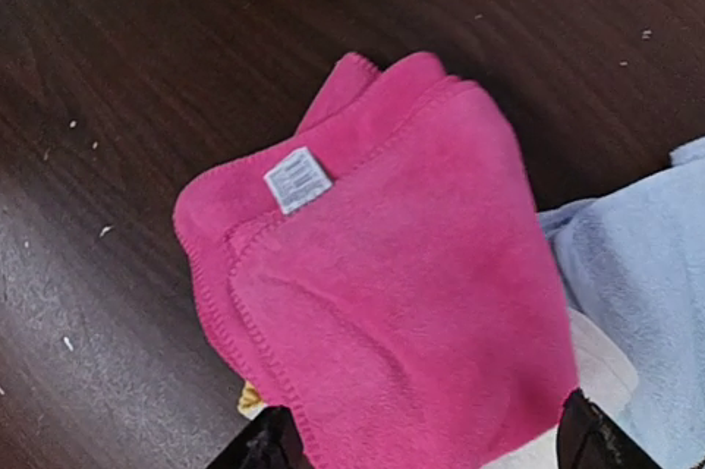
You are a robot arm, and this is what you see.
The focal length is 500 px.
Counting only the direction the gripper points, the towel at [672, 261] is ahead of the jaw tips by fourteen centimetres.
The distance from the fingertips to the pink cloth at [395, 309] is nine centimetres.
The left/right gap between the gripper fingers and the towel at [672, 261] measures thirteen centimetres right.
